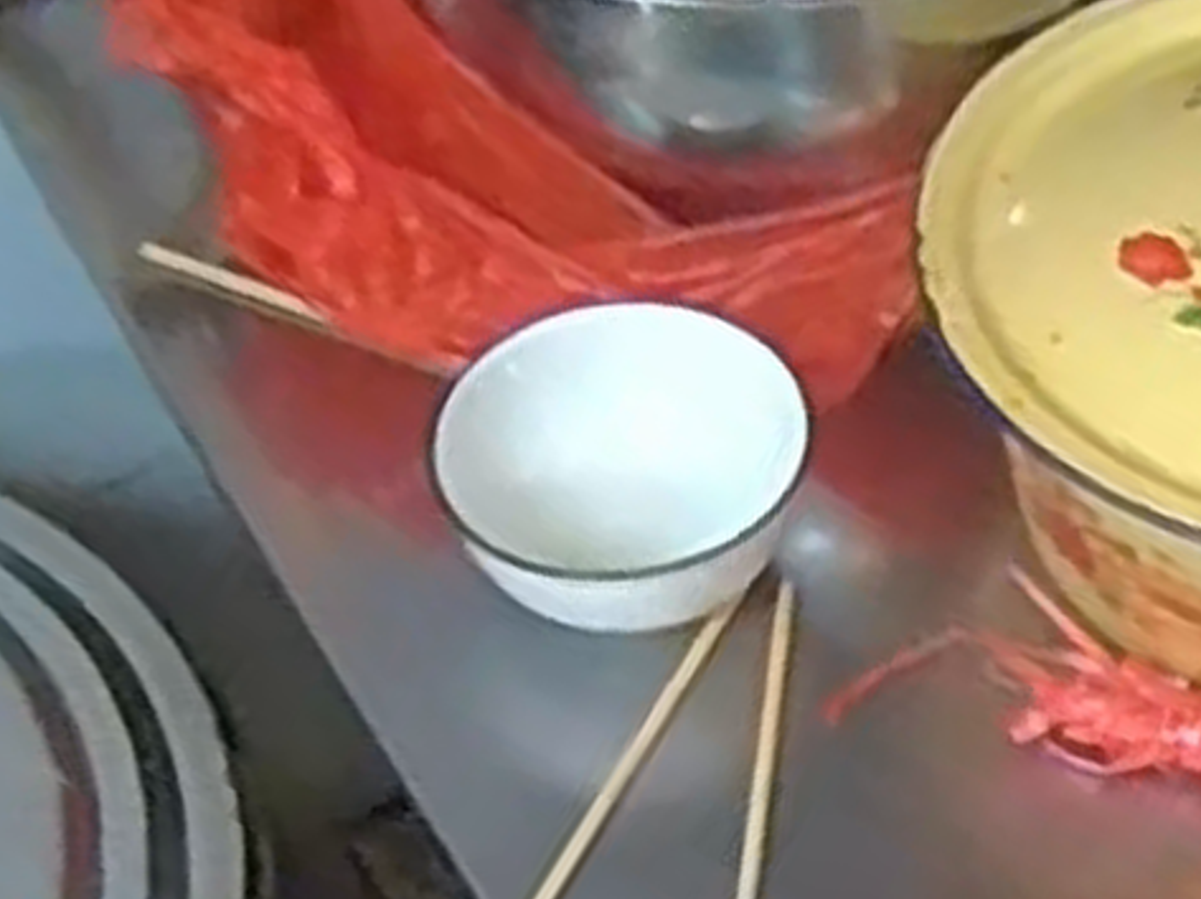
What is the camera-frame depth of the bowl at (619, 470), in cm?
63.9
